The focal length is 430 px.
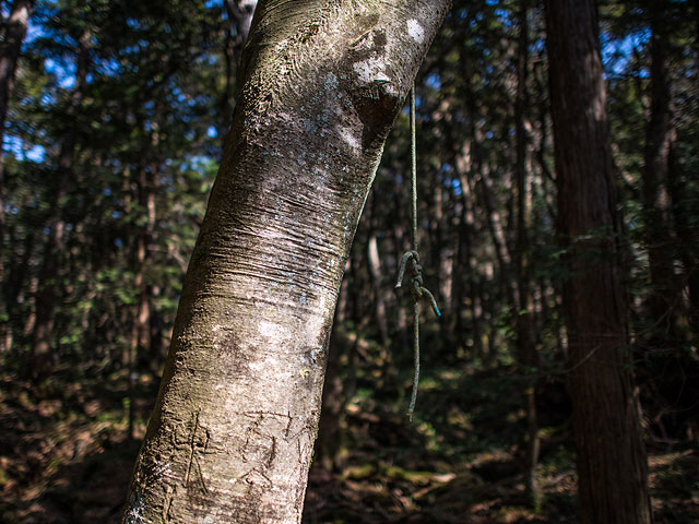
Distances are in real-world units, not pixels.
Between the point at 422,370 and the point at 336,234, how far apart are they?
11.7 metres

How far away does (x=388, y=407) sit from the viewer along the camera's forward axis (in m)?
9.13

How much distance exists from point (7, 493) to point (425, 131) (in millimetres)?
8105

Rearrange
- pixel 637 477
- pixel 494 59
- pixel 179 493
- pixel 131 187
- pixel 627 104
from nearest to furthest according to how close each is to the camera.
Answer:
pixel 179 493 < pixel 637 477 < pixel 627 104 < pixel 494 59 < pixel 131 187

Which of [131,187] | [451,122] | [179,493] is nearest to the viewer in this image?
[179,493]

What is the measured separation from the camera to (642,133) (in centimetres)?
582

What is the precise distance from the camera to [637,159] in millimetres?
6867

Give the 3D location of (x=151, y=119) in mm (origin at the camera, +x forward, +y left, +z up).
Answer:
(7016, 3245, 2333)

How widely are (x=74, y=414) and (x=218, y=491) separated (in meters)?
9.47

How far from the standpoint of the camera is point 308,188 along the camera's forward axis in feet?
3.33

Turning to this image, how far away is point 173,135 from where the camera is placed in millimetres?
7773

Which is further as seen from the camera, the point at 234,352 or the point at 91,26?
the point at 91,26

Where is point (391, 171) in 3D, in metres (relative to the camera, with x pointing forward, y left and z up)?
(13.01, -1.28, 2.73)

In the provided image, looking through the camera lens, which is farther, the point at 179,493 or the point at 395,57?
the point at 395,57

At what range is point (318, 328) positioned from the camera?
3.36 feet

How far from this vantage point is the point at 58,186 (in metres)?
8.91

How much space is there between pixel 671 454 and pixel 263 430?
5.63 m

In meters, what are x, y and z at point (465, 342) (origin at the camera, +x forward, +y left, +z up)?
(13.42, -3.64, -2.51)

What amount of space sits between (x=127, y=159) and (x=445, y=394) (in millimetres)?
8535

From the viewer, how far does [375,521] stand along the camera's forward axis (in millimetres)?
5152

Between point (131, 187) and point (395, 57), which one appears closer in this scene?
point (395, 57)

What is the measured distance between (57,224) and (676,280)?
1046cm

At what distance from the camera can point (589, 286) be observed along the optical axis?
10.9 ft
